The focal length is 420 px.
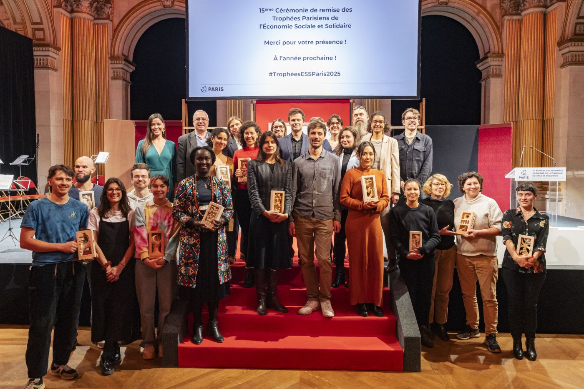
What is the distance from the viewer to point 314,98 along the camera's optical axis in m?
4.80

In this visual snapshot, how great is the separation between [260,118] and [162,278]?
197 inches

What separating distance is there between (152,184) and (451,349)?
3.10 m

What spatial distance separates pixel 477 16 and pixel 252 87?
29.8ft

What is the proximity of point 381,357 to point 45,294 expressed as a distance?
2685 mm

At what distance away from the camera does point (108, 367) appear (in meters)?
3.42

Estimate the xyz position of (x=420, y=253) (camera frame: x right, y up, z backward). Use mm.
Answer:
(1152, -527, -3723)

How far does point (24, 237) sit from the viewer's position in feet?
9.80

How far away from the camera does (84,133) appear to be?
36.5 ft

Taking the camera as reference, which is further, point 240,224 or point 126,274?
point 240,224

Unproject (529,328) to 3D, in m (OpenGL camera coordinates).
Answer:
(2.12, -1.20, -3.72)

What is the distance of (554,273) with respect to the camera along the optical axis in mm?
4273

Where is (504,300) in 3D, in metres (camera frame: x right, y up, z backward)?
(2.20, -1.10, -4.29)

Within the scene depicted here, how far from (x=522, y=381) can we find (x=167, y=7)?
11.7 metres

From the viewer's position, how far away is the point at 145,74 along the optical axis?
12.4m

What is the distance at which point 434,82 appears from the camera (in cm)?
1203

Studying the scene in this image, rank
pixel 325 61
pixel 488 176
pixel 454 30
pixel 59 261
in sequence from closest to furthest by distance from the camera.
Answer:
pixel 59 261 → pixel 325 61 → pixel 488 176 → pixel 454 30

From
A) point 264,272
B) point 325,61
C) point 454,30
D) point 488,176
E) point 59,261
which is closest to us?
point 59,261

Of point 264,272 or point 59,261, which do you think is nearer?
point 59,261

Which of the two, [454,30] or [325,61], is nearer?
[325,61]

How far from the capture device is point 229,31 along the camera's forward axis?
4.86 m

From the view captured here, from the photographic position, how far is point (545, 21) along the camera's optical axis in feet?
33.8

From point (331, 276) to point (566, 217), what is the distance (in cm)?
828
